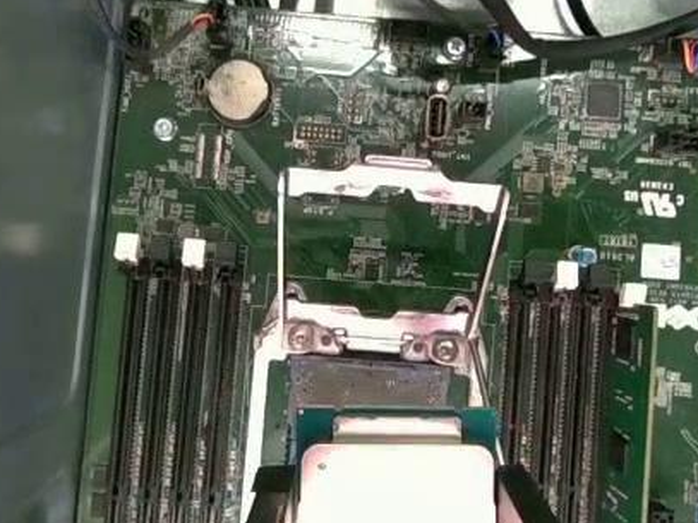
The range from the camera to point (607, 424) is 8.6 inches.
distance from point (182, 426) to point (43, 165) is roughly 3.7 inches
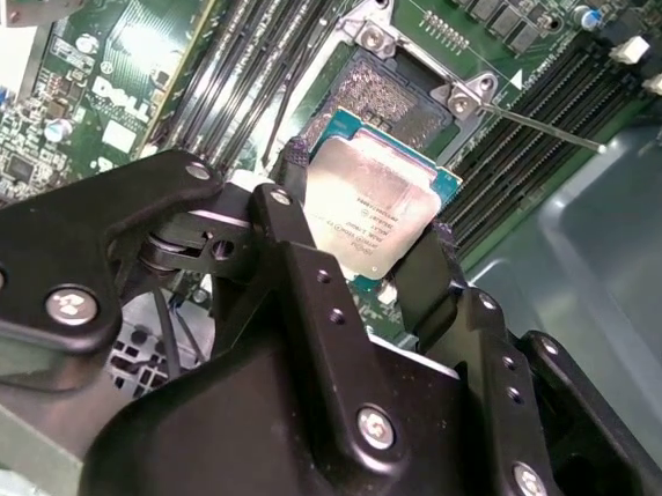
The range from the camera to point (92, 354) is 2.3 inches.
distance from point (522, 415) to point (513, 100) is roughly 6.1 inches
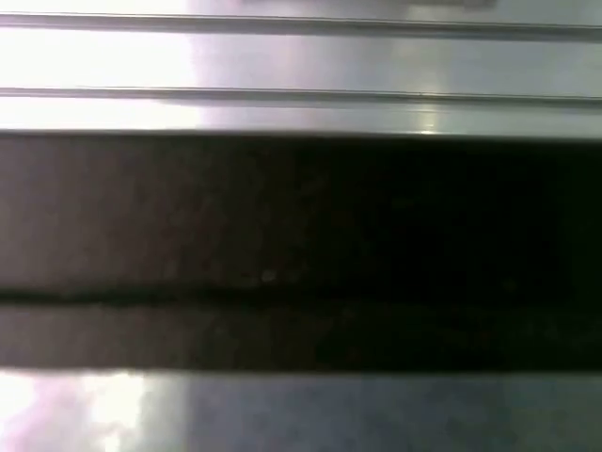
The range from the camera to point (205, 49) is 7.7 inches.
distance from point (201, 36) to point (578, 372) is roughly 9.7 inches
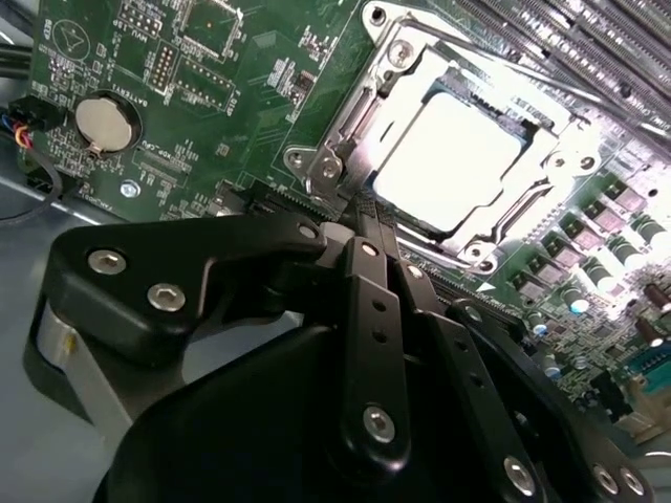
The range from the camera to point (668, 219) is 6.5 inches.
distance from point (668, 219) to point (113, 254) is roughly 7.8 inches
